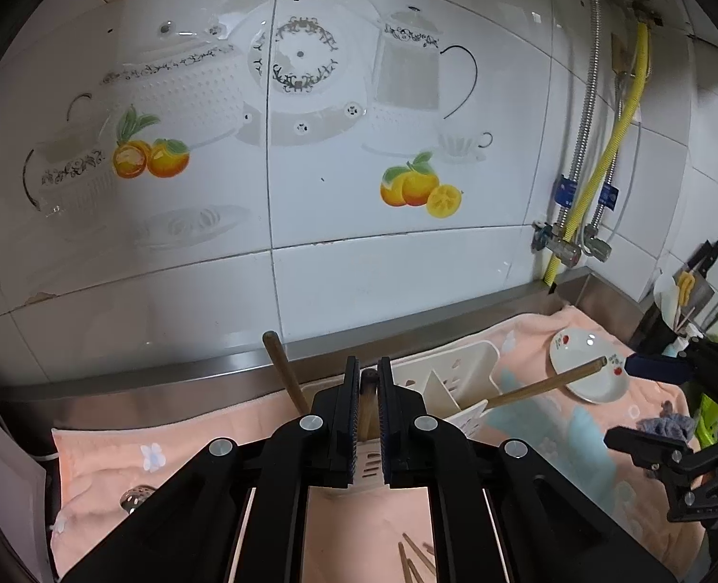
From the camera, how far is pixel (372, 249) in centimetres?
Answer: It's about 28.4 centimeters away.
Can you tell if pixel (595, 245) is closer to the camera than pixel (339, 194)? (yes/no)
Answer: no
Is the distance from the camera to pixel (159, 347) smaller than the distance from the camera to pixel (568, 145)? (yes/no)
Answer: yes
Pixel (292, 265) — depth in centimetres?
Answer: About 26.0 centimeters from the camera.
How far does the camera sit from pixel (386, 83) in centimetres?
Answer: That's 19.6 centimeters.
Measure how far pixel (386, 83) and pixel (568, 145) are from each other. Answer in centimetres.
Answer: Estimated: 31.0 centimeters.
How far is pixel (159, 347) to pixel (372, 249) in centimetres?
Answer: They're about 24.0 centimeters apart.
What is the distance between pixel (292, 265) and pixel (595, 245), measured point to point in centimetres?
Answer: Estimated: 49.2 centimeters.
